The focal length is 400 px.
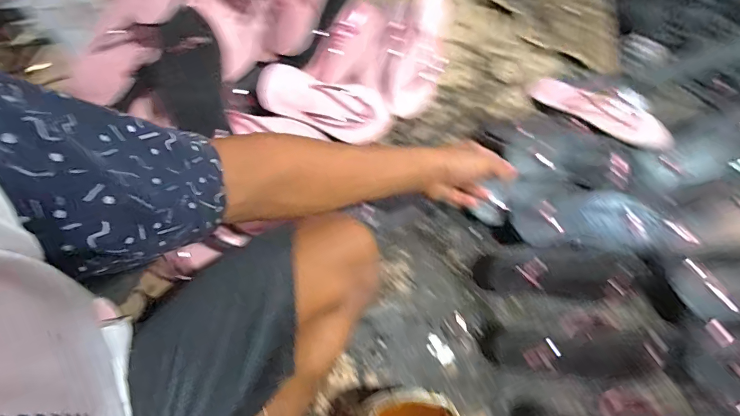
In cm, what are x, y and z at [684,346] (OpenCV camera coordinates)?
(44.0, 19.5, 59.2)

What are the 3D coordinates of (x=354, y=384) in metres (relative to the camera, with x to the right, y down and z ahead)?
(-0.025, 0.251, 0.573)

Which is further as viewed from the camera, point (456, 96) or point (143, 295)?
point (456, 96)

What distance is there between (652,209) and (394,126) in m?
0.427

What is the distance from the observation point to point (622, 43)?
2.768 ft

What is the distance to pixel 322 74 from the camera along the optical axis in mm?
623

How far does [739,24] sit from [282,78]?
995 millimetres

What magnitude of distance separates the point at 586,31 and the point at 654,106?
0.201 m

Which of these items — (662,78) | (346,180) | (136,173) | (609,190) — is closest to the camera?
(136,173)

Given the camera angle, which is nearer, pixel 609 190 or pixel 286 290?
pixel 286 290

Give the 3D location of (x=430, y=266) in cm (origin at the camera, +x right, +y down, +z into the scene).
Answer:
(9.5, 9.3, 64.3)

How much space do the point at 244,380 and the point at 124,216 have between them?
26.7cm

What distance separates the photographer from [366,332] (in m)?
0.595

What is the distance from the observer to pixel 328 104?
0.597 meters

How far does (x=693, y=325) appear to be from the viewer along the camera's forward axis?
0.607m

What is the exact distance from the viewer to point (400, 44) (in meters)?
0.709

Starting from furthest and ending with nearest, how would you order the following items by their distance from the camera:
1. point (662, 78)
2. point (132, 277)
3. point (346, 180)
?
point (662, 78)
point (132, 277)
point (346, 180)

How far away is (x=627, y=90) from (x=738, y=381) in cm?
51.8

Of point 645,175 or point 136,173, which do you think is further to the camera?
point 645,175

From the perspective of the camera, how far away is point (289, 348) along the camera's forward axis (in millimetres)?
417

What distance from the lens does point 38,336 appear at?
0.186 meters

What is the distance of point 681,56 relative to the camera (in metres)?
0.854

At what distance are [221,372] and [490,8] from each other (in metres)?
0.853
